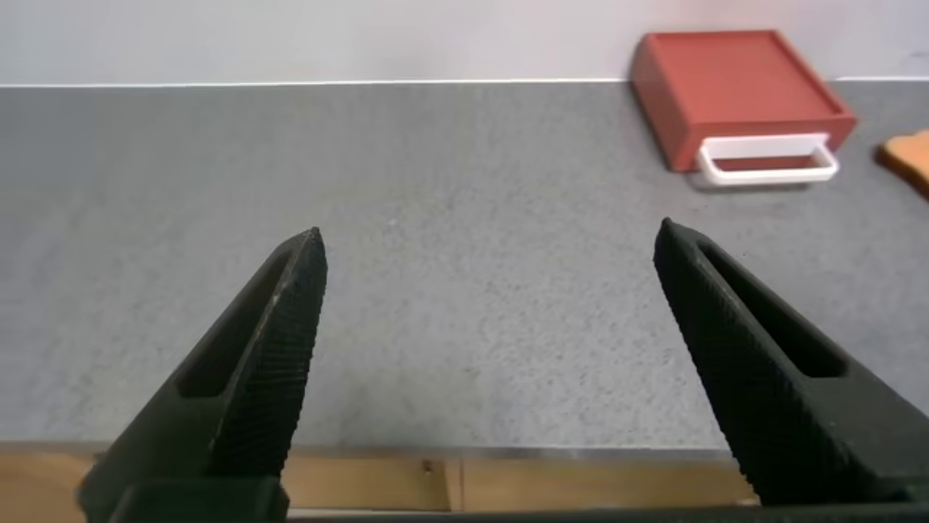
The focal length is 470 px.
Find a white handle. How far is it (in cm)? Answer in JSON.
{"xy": [720, 147], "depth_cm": 56.1}
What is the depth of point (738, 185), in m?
0.587
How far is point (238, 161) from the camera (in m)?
0.636
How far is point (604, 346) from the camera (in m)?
0.456
